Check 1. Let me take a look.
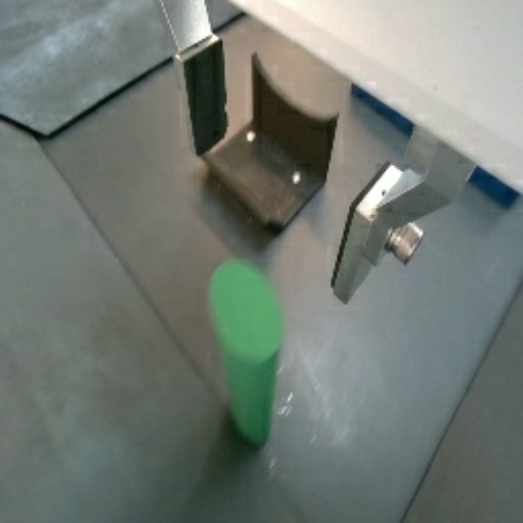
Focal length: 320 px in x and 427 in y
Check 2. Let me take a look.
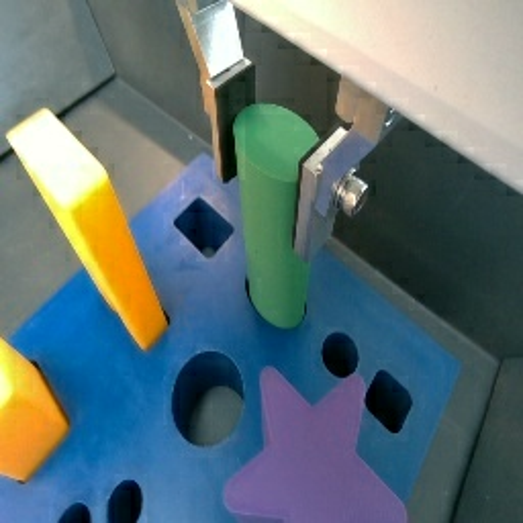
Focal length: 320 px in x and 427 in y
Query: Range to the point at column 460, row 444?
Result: 8.6 inches.
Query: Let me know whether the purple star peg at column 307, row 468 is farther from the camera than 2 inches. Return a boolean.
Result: True
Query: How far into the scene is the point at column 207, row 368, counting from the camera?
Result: 8.5 inches.
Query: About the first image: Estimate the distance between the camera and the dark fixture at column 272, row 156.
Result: 15.5 inches.
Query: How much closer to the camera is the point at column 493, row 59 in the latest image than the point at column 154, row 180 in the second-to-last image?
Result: 13.0 inches.
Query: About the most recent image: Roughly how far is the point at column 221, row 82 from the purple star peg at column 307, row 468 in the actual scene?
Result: 4.2 inches.
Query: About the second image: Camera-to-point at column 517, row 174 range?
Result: 2.4 inches.
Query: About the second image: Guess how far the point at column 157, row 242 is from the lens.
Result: 9.5 inches.
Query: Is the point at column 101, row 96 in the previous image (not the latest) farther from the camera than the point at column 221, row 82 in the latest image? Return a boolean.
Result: True
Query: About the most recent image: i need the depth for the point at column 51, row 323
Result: 8.4 inches.
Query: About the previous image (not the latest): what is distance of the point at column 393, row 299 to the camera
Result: 12.6 inches.
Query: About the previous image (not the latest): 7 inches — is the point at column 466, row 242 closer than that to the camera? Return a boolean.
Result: False
